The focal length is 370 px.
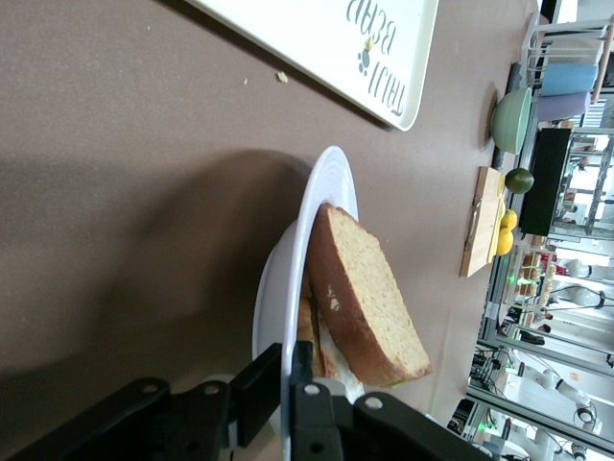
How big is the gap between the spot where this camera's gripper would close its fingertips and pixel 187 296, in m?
0.07

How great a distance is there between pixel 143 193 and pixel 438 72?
0.41 meters

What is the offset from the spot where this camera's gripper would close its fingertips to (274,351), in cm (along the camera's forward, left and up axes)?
(-1.6, 0.4, 1.6)

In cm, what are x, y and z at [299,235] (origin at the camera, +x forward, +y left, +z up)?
(14.4, 0.4, 0.0)

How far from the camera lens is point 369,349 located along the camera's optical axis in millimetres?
158

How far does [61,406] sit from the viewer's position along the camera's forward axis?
0.15 meters

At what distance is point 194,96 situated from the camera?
176mm

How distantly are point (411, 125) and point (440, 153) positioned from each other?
0.17 m

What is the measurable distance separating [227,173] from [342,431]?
0.465ft

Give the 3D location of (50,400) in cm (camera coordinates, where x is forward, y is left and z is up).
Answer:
(14.8, 10.4, -6.6)

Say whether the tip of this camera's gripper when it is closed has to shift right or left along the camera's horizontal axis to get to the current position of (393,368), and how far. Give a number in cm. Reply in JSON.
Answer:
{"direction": "right", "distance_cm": 4.7}

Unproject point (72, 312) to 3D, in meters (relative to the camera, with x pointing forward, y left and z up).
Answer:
(0.148, 0.096, -0.031)

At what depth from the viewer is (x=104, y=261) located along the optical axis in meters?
0.15

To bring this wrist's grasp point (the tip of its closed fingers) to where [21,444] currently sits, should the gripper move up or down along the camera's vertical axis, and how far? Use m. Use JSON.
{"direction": "down", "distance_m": 0.018}

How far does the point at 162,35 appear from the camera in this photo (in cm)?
15.7

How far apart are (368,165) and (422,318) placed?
0.36 meters

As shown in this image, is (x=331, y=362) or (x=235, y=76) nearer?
(x=331, y=362)

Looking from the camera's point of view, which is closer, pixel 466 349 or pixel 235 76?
pixel 235 76

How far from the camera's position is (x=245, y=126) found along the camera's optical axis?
0.676 feet

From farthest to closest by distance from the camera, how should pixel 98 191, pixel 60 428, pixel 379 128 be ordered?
1. pixel 379 128
2. pixel 98 191
3. pixel 60 428

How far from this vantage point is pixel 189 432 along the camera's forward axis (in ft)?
0.30

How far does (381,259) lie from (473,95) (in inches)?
20.79

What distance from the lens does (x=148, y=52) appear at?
15.4 centimetres

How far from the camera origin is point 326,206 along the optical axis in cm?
17.5

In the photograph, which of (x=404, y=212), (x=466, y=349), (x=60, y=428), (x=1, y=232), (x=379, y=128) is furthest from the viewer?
(x=466, y=349)

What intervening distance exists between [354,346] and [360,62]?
226 millimetres

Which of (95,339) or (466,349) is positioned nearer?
(95,339)
